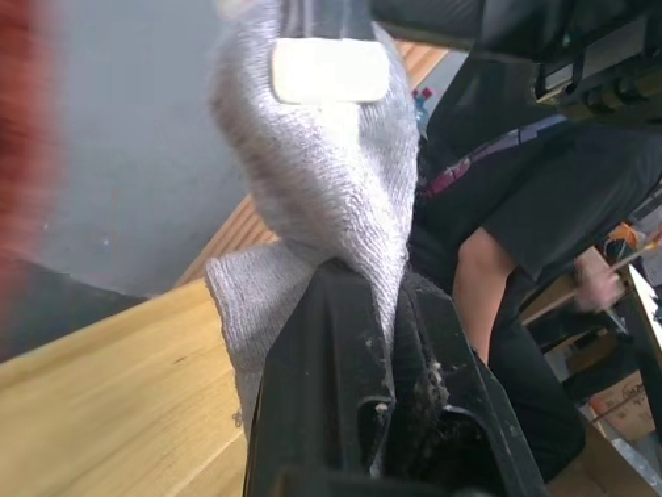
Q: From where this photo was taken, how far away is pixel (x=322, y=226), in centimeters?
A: 8.9 cm
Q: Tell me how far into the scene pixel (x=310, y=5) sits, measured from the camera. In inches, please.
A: 3.6 in
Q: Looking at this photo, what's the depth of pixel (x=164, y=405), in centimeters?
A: 29.3 cm
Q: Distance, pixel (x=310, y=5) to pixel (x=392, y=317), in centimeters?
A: 5.7 cm
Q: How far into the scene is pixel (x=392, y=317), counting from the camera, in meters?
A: 0.078 m
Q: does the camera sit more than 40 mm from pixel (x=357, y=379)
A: Yes
